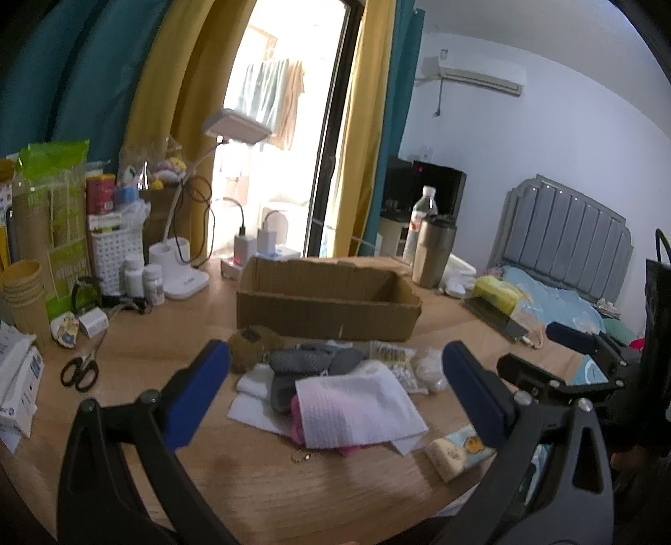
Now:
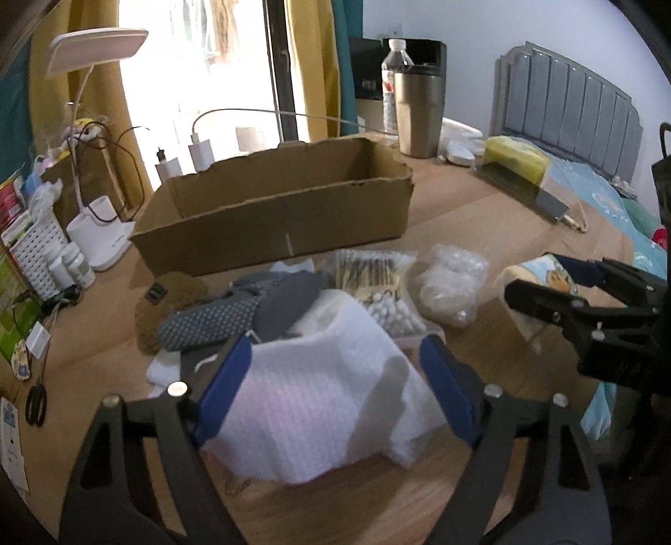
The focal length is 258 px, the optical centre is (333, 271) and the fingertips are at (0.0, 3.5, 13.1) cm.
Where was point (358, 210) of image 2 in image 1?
[387, 320]
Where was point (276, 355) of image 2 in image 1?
[347, 381]
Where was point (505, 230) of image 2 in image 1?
[474, 344]
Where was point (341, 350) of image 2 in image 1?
[380, 384]
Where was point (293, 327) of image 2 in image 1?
[350, 372]
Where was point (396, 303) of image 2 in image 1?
[404, 371]
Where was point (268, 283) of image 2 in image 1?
[333, 349]
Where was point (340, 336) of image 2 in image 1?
[380, 378]
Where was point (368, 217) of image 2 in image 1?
[391, 325]
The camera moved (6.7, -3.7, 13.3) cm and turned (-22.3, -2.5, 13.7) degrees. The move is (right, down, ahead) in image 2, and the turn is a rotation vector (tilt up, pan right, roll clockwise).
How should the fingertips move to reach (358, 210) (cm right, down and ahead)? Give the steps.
Match in image 1: (387, 320)
Lens distortion: small
Without the rotation = (387, 320) rotated by (22.3, 2.5, -13.7) degrees = (398, 203)
Shift in x = 398 − 358 = 40 px
Pixels from centre = 398 − 333 = 65 px
Depth = (focal length × move right − pixels from centre × move ahead) / shift = (258 × 6.7 − 65 × 13.3) / 40 = (1728.6 − 864.5) / 40 = 864.1 / 40 = 21.6 cm
Right of the camera = (x − centre x) × depth / focal length = (358 − 333) × 21.6 / 258 = 2.1 cm
Down from the camera = (y − centre y) × depth / focal length = (210 − 271) × 21.6 / 258 = -5.1 cm
Offset = (right, down, depth) − fingertips = (2.1, -5.1, 21.6) − (0.0, 3.5, 13.1) = (2.1, -8.6, 8.5) cm
Between the fingers? no
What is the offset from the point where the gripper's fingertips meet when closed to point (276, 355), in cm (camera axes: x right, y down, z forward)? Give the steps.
Match in image 1: (347, 381)
Lens distortion: too large to triangulate
Depth by eye ≈ 12.1 cm
Right of the camera ≈ -2.8 cm
Down from the camera ≈ 4.2 cm
Offset = (right, down, depth) − fingertips = (-2.8, 4.2, 12.1) − (0.0, 3.5, 13.1) = (-2.8, 0.7, -1.0) cm
Between the fingers? maybe
